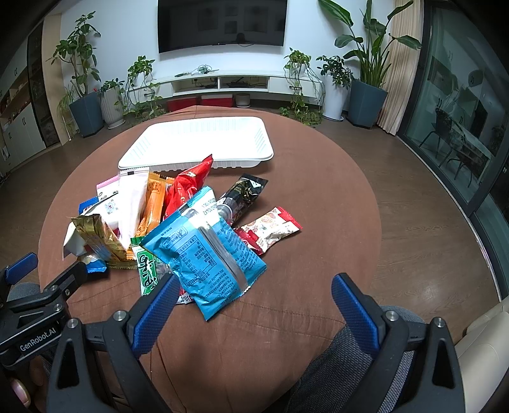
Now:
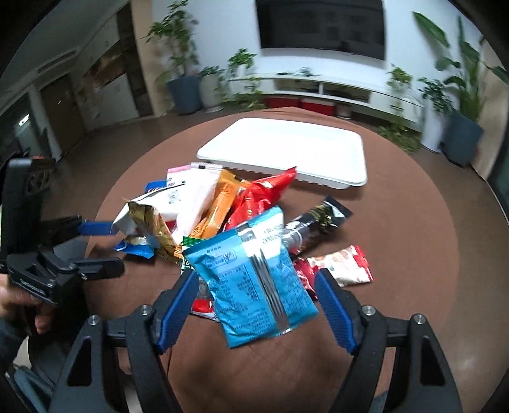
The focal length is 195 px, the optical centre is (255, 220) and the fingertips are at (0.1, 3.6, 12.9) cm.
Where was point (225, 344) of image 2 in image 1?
[202, 319]
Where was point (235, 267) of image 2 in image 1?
[188, 239]
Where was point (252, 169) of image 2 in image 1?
[170, 168]
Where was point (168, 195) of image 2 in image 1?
[106, 206]
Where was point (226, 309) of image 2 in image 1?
[192, 280]
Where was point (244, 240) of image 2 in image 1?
[189, 217]
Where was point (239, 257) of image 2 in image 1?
[189, 230]
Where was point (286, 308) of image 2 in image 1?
[239, 264]
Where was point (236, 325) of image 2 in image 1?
[205, 293]
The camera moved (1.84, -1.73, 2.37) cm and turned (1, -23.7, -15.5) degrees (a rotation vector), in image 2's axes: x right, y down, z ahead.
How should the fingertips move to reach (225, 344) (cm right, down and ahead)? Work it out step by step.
In image 1: (202, 319)
Lens distortion: too large to triangulate
Depth by eye ~ 12.9 cm
Right of the camera ~ -2.3 cm
Down from the camera ~ 9.7 cm
From the fingertips = (right, down, depth) - fingertips = (-2.3, 9.7, 12.9) - (0.1, 3.6, 12.9) = (-2.4, 6.1, 0.0) cm
Would the fingertips close on that exact spot? no
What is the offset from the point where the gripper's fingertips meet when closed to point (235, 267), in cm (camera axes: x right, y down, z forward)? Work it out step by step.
In image 1: (188, 239)
Lens distortion: too large to triangulate
Depth by eye ~ 11.9 cm
Right of the camera = (x - centre x) * depth / focal length = (235 - 255) * 11.9 / 195 = -1.2 cm
Down from the camera = (y - centre y) * depth / focal length = (267 - 220) * 11.9 / 195 = 2.9 cm
From the fingertips = (right, down, depth) - fingertips = (-1.2, 2.9, 11.9) - (0.1, 3.6, 12.9) = (-1.3, -0.7, -1.0) cm
Would the fingertips close on that exact spot? yes
